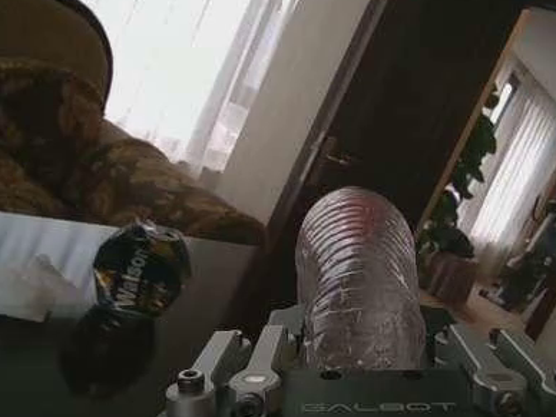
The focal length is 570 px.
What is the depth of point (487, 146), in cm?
320.6
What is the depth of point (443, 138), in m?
2.851
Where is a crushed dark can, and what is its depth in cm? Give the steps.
Pixel: (142, 267)
Opposite edges: (95, 257), (187, 279)
Span in the image = √((187 − 95)² + (279 − 257)²) = 95 px
Real span ≈ 9.6 cm
Depth = focal length × real span ÷ span in the image = 570 × 9.6 ÷ 95 = 57.6 cm
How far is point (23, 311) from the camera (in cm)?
50.4
